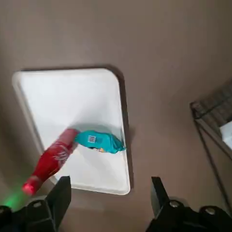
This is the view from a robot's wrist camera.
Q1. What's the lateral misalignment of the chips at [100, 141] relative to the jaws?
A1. 4.5 cm to the left, approximately.

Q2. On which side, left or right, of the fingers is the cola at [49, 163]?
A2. My answer: left.

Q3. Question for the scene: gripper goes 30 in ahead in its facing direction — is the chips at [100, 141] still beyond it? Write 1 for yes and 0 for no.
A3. 0

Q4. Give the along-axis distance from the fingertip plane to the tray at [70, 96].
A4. Around 30.1 cm to go.

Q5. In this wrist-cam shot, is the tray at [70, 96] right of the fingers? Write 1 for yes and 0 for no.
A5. 0

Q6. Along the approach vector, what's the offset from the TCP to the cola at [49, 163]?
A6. 22.4 cm forward.

